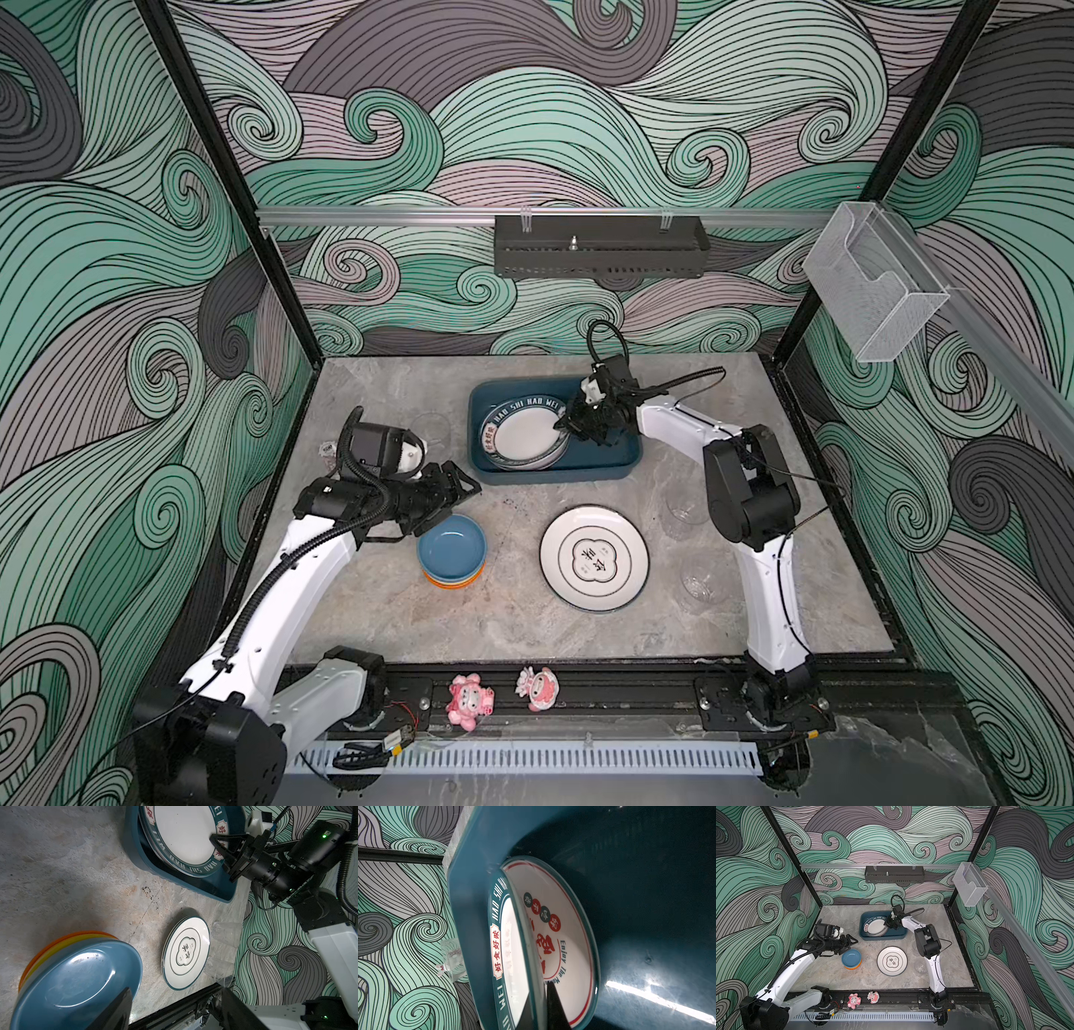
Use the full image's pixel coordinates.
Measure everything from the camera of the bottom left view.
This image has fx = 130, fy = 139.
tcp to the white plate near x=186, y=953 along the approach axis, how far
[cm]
23.2

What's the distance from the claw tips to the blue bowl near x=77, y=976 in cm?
13.1

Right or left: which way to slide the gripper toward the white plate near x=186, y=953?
right

